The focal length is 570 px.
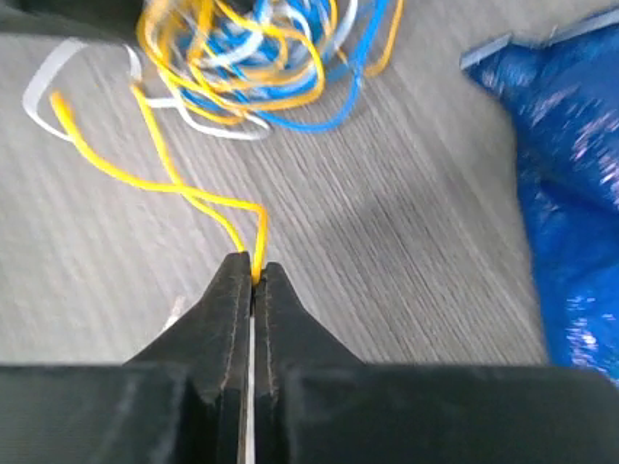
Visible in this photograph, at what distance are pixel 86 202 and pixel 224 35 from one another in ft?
0.319

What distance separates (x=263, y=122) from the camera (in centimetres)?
23.3

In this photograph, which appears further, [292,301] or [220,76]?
[220,76]

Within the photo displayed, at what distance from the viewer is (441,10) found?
22.2 cm

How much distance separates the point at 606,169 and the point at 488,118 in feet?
0.173

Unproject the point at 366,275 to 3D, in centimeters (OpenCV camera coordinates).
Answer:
(2.2, 1.7, 22.3)

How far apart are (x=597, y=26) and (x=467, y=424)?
193 mm

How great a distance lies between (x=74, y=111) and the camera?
25.3cm

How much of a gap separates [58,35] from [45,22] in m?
0.012

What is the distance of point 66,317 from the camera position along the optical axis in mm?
248

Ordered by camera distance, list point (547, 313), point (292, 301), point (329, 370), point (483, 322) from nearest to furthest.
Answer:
point (329, 370), point (292, 301), point (547, 313), point (483, 322)

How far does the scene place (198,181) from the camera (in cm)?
23.9

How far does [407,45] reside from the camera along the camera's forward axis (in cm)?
22.4

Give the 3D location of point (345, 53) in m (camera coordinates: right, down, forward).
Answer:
(0.014, -0.072, 0.229)

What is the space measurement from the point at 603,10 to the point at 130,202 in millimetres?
201

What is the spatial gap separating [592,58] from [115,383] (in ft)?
0.626

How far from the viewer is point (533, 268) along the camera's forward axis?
0.645ft

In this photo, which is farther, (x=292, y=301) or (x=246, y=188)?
(x=246, y=188)

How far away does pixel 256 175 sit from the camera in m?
0.234

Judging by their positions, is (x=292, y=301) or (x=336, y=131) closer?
(x=292, y=301)

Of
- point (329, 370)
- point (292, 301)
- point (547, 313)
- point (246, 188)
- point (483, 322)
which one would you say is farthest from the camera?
point (246, 188)

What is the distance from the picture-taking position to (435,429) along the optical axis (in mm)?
34

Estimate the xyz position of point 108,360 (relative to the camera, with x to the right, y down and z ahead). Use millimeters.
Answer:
(-87, 55, 243)
